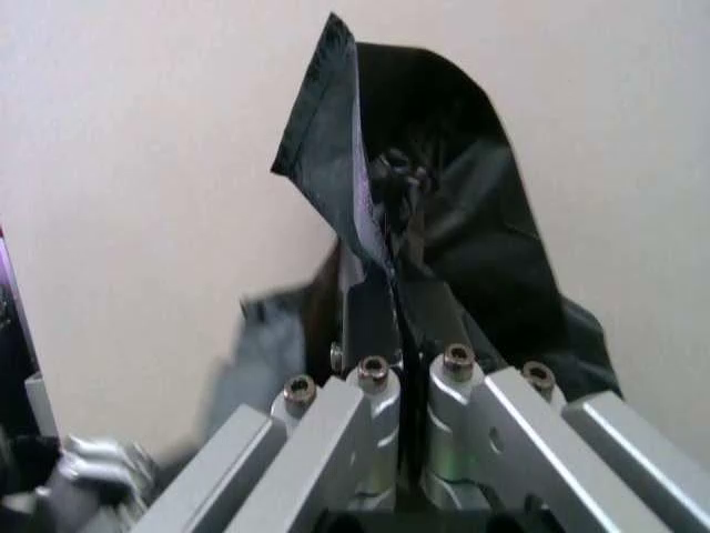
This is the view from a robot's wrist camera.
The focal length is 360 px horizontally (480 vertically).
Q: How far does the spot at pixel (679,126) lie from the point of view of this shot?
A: 24.3 centimeters.
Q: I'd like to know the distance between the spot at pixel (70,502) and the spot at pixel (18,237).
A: 53.0 centimeters.
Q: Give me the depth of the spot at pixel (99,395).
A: 52.8 centimeters.
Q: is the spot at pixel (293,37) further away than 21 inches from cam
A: No.
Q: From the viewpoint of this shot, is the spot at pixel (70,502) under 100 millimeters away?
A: No.
